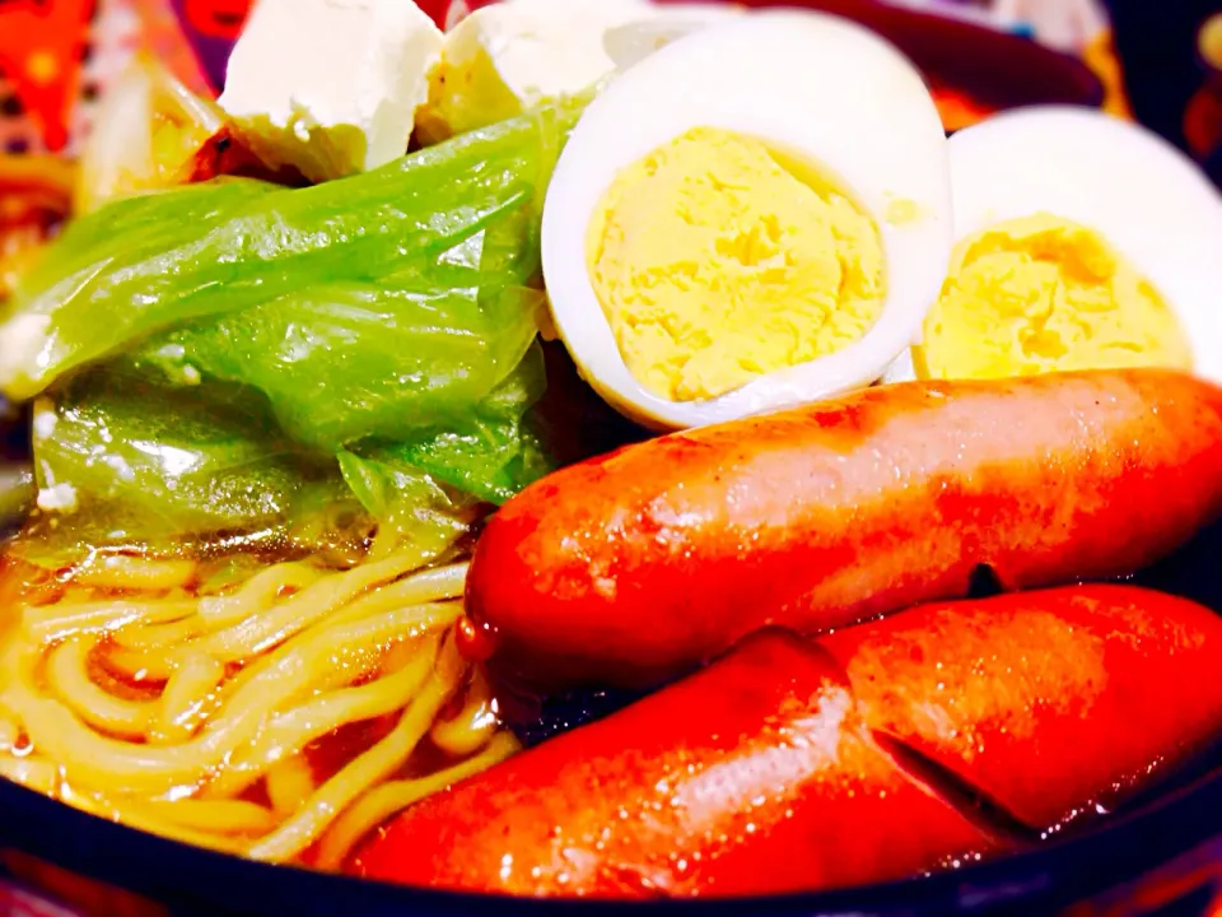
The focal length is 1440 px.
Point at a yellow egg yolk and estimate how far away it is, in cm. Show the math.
Position in the image: (730, 265)
Edge pixels: (589, 260), (882, 273)
Size in pixels = √((882 − 589)² + (273 − 260)²) = 293 px
Physical size ≈ 3.0 cm
Distance from the camera = focal length × physical size ÷ size in pixels = 1440 × 3.0 ÷ 293 = 14.7 cm
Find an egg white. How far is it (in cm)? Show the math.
Position in the image: (791, 113)
Edge pixels: (558, 320), (920, 79)
Size in pixels = √((920 − 558)² + (320 − 79)²) = 435 px
Physical size ≈ 4.6 cm
Distance from the camera = focal length × physical size ÷ size in pixels = 1440 × 4.6 ÷ 435 = 15.2 cm
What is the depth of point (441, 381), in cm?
15.4
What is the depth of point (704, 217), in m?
0.15
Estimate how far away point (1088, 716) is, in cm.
12.1
